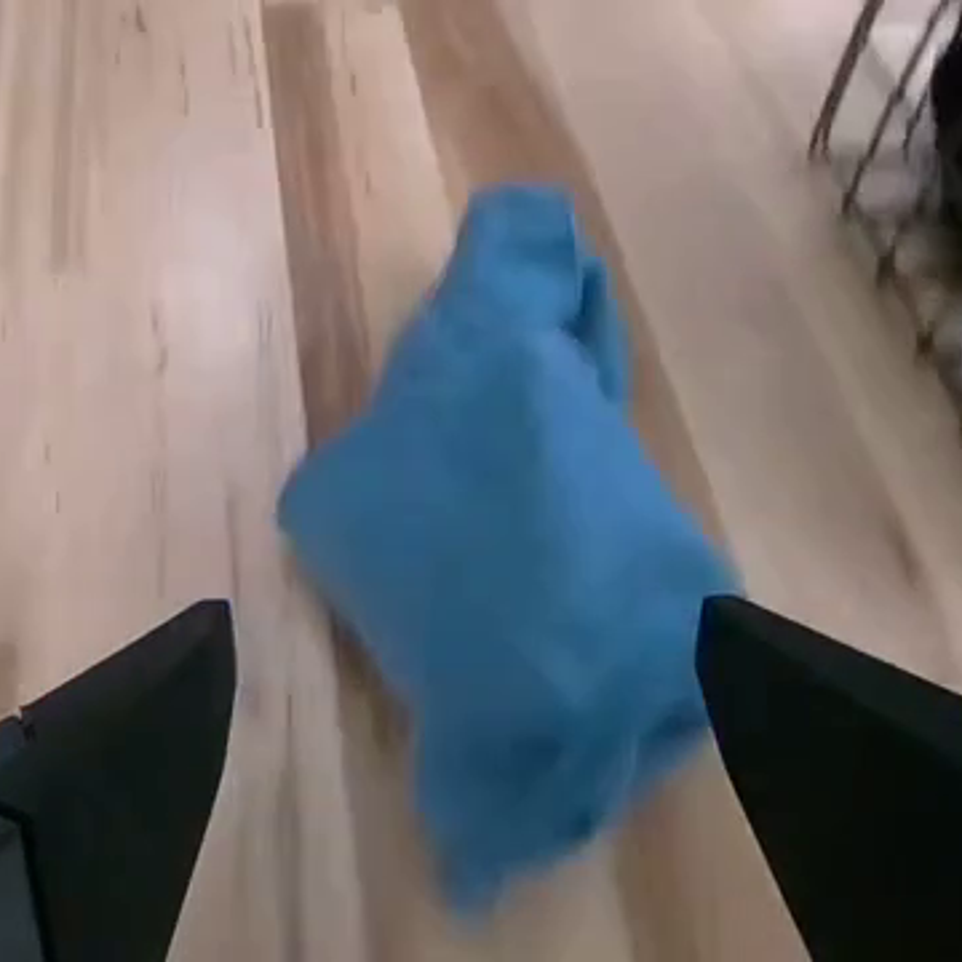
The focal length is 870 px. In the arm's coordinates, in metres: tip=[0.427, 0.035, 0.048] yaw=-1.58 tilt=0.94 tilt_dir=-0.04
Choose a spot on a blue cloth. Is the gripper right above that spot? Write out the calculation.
Blue cloth: pixel (511, 549)
Spot straight below the gripper: (466, 680)
Offset right in the picture ≈ 0.007 m
Offset up in the picture ≈ 0.020 m
Picture right, in the arm's axes = (cos(yaw), sin(yaw)) = (cos(-1.58), sin(-1.58)) = (-0.009, -1.000)
Picture up, in the arm's axes = (-sin(yaw), cos(yaw)) = (1.000, -0.009)
Move = offset right * picture right + offset up * picture up = 0.007 * (-0.009, -1.000) + 0.020 * (1.000, -0.009) = (0.020, -0.007) m
New position = tip + move = (0.427, 0.035) + (0.020, -0.007) = (0.447, 0.028) m
Distance to move = sqrt(0.020^2 + (-0.007)^2) = 0.021 m
Lined up (within 0.02 m)? 0.021 >= 0.02, so no
